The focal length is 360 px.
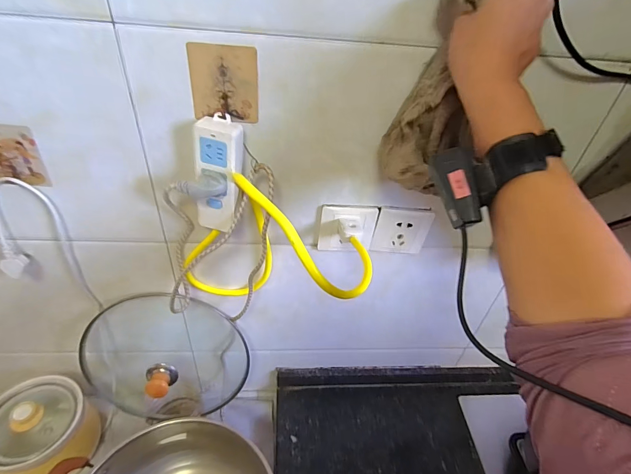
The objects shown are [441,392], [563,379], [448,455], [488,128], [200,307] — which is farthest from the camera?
[441,392]

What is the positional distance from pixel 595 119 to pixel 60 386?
100.3 cm

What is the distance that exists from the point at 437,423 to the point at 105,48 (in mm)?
888

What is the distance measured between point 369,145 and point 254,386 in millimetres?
624

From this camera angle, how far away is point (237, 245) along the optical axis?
57.5 centimetres

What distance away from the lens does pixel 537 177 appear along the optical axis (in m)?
0.284

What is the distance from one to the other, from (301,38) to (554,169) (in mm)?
285

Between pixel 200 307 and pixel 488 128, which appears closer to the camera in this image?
pixel 488 128

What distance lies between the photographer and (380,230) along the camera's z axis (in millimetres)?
568

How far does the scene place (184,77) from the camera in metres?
0.419

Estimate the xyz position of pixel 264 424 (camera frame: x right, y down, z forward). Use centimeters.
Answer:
(-11.4, 42.2, 81.6)

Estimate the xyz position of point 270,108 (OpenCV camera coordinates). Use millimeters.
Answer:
(-56, -159, 446)

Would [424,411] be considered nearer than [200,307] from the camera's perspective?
No

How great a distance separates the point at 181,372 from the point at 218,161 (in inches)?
23.28

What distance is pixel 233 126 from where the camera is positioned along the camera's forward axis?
43.4cm

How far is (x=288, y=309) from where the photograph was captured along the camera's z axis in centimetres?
70.0

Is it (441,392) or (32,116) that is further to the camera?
(441,392)

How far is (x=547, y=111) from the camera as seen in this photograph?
44.8cm

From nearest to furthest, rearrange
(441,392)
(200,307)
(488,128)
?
(488,128)
(200,307)
(441,392)

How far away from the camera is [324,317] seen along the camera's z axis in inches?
28.09

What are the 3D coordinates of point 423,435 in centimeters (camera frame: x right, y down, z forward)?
(23.3, 42.7, 77.9)

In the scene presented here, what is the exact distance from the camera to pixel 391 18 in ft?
1.282

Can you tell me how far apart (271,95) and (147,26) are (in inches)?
5.74
